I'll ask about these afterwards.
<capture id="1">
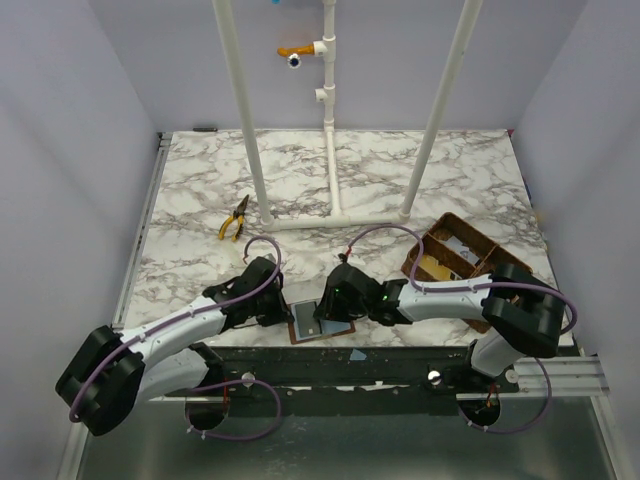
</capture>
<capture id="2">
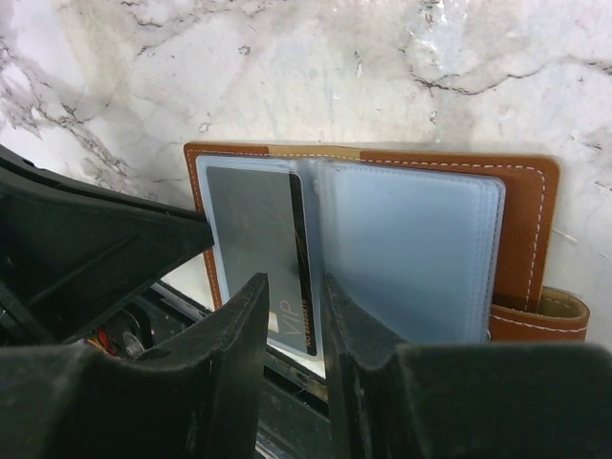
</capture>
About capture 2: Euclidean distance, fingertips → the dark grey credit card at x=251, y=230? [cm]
about 3.3 centimeters
